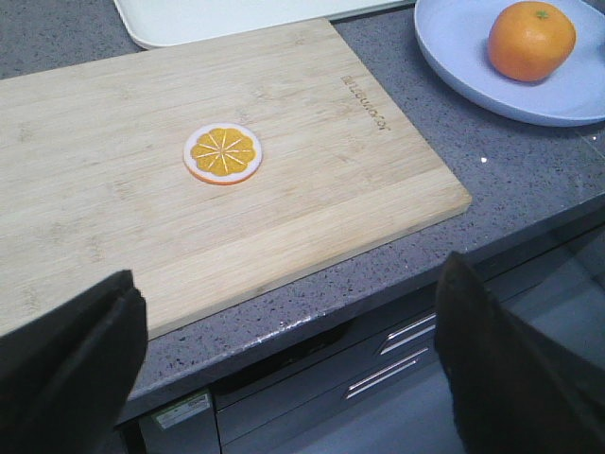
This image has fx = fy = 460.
The front-to-back separation from the surface at x=483, y=318 back to the surface at x=141, y=375 is 17.8 cm.
A string stretched from the surface at x=103, y=236 to the surface at x=406, y=218 would measure 20.4 cm.
The camera sees the surface at x=2, y=78 at a depth of 38.0 cm.
From where the picture was taken, the surface at x=103, y=236 is about 29.5 cm away.
